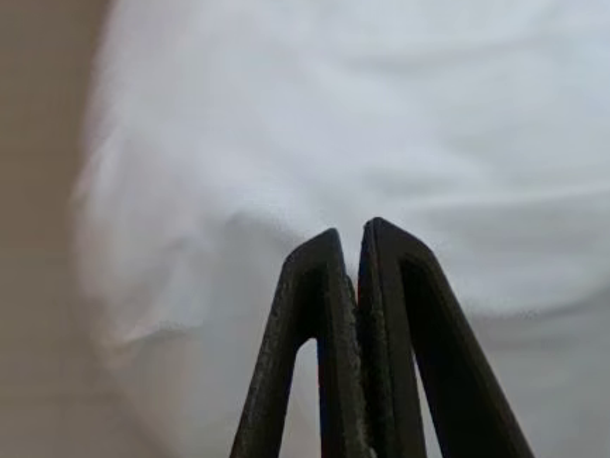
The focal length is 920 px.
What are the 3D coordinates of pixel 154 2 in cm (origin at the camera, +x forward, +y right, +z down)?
(46.2, -7.5, -11.2)

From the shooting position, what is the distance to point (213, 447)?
1.568 ft

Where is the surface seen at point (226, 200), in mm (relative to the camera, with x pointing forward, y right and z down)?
(380, -33, -11)

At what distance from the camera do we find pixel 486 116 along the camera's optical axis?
40.2cm

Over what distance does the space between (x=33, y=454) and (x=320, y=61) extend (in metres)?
0.616

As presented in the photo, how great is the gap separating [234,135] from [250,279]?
61 millimetres

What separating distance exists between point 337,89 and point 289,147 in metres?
0.036

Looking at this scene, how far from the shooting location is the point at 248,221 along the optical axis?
1.245 feet

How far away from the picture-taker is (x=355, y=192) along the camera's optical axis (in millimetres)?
387

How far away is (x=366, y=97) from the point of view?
40.2 centimetres

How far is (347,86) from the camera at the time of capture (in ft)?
1.326

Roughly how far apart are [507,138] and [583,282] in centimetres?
7.0

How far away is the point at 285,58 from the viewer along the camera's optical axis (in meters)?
0.412

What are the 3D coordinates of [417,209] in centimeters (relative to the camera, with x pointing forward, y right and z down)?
(39.2, 4.8, -0.8)

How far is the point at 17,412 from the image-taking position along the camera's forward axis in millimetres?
910

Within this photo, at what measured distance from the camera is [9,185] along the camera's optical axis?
1.146 m

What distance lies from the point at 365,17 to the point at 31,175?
822 millimetres
